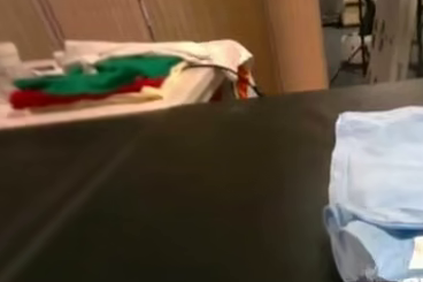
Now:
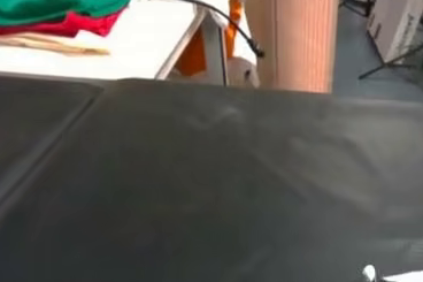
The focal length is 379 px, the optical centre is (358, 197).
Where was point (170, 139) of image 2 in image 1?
[207, 126]
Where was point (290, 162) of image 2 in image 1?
[280, 123]
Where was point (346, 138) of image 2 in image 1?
[316, 107]
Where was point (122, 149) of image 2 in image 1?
[180, 135]
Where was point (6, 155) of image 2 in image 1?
[118, 148]
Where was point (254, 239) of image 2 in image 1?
[259, 154]
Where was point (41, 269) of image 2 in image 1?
[150, 181]
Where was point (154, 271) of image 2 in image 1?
[206, 173]
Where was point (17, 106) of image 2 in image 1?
[117, 129]
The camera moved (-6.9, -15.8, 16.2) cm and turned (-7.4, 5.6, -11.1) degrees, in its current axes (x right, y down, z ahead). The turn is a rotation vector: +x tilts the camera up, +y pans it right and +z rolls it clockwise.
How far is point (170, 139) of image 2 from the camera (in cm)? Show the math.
Match in image 1: (207, 126)
Lens distortion: small
With the camera's turn undone = (207, 126) rotated by (7.4, -5.6, 11.1) degrees = (179, 35)
Shift in y = 35 - 139 = -104 px
Pixels from centre = 35 - 197 = -162 px
Depth = (focal length · move down - pixels from centre · move ahead) / shift = (379 · (-15.8) - (-162) · 16.2) / (-104) = (-5988.2 - (-2624.4)) / (-104) = -3363.8 / (-104) = 32.3 cm
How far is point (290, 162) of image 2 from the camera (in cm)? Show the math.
Match in image 1: (280, 123)
Lens distortion: small
With the camera's turn undone = (280, 123) rotated by (7.4, -5.6, 11.1) degrees = (259, 50)
Shift in y = 50 - 162 = -112 px
Pixels from centre = 50 - 197 = -147 px
Depth = (focal length · move down - pixels from centre · move ahead) / shift = (379 · (-15.8) - (-147) · 16.2) / (-112) = (-5988.2 - (-2381.4)) / (-112) = -3606.8 / (-112) = 32.2 cm
